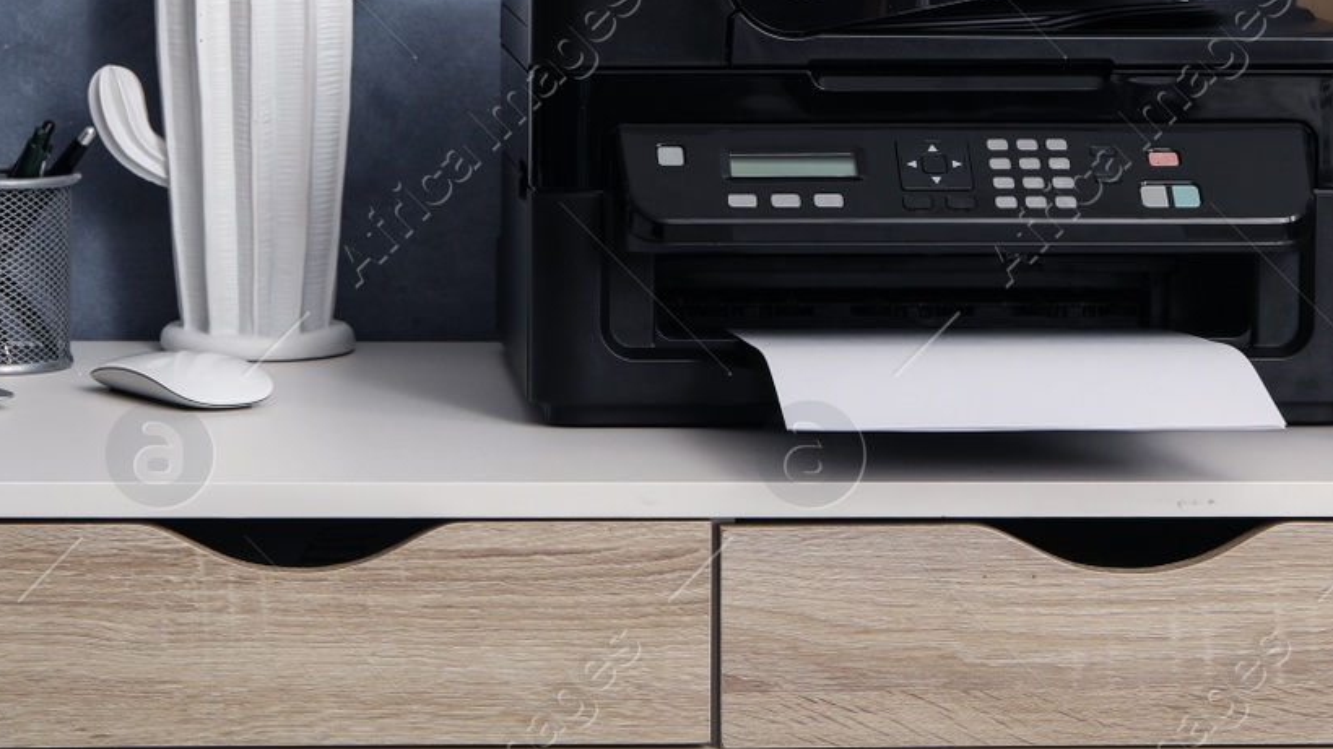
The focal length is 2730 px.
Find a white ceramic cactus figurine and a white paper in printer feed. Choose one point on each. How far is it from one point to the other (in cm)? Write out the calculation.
White ceramic cactus figurine: pixel (256, 70), depth ~ 134.1 cm
White paper in printer feed: pixel (1015, 382), depth ~ 112.8 cm
Offset in the image plane ~ 35.8 cm
Depth offset = 134.1 - 112.8 = 21.3 cm
Total distance = sqrt(offset in the image plane**2 + depth offset**2) = sqrt(35.8**2 + 21.3**2) = 41.7 cm
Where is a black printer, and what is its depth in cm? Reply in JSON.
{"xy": [919, 156], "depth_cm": 116.4}
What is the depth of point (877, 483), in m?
1.124
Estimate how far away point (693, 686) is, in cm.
111.9
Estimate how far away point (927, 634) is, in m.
1.119
